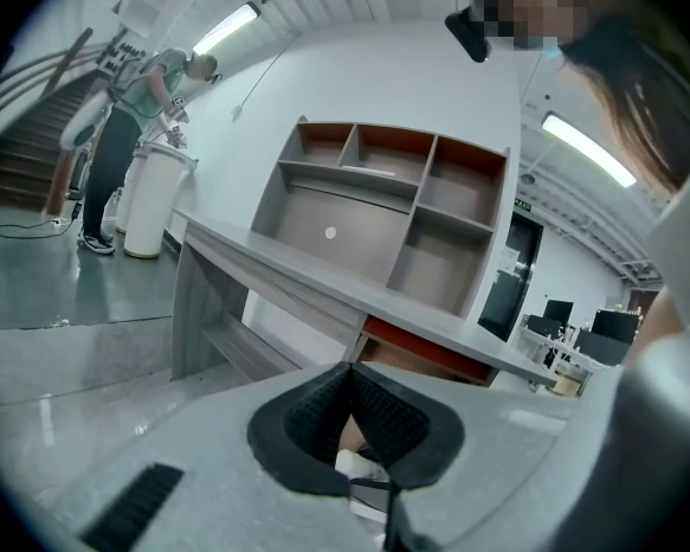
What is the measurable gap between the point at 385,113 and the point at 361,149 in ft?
0.866

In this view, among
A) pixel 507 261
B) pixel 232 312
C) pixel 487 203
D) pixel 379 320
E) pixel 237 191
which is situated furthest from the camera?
pixel 507 261

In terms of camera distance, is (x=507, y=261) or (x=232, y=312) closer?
(x=232, y=312)

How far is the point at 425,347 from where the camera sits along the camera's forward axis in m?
0.225

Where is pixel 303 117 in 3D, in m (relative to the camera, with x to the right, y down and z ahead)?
(-0.197, -0.738, 0.664)

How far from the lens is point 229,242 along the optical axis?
12.13 inches

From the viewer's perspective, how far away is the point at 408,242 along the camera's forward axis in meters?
0.621

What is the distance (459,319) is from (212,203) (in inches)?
61.11

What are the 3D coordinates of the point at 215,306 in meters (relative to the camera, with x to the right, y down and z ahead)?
(-0.545, 0.127, 0.658)

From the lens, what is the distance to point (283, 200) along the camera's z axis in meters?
0.793

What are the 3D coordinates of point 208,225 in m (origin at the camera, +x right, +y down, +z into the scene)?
(-0.330, -0.122, 0.366)

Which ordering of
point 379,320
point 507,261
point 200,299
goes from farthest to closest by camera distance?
point 507,261 > point 200,299 > point 379,320

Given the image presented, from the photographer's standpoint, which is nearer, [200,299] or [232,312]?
[200,299]

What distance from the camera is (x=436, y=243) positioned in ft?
1.934

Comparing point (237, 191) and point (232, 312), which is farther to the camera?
point (237, 191)

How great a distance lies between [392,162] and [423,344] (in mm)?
697

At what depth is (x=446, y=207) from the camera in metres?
0.575

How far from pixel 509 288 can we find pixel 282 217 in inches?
150.15

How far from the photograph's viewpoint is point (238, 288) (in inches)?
29.03

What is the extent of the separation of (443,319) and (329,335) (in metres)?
0.227

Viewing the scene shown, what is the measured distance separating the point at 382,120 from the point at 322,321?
0.908 metres

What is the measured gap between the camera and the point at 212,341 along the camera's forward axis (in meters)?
0.592

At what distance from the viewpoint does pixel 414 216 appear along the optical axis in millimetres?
559
